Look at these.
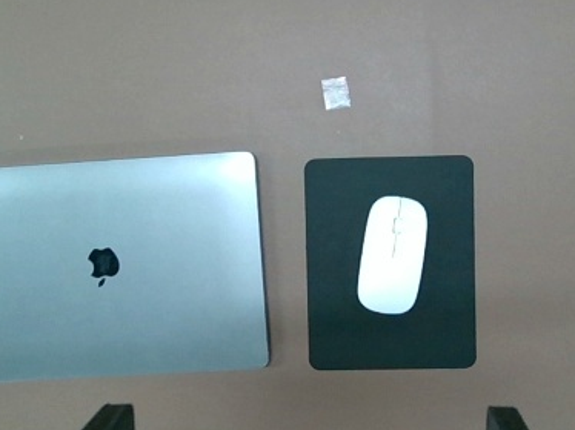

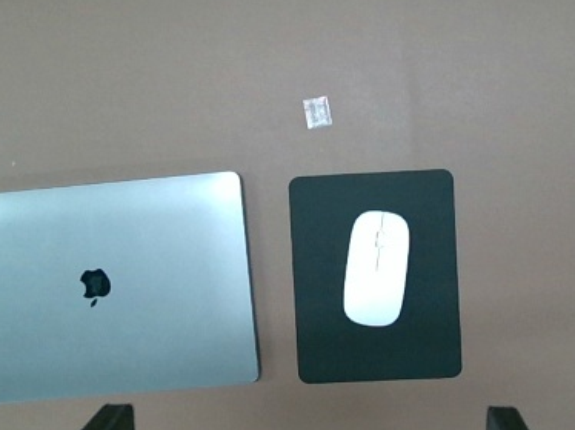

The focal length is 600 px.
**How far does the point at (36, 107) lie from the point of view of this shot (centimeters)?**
62.8 cm.

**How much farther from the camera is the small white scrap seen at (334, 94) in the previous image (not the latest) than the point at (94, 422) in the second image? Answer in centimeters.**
42.5 cm.

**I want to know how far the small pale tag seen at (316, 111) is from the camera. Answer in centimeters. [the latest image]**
59.0 cm.

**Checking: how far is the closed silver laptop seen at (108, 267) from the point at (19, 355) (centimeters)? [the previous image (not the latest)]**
12.8 cm.

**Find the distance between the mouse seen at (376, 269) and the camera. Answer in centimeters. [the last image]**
57.1 cm.

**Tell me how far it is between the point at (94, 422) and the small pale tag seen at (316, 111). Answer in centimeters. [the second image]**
47.6 cm.

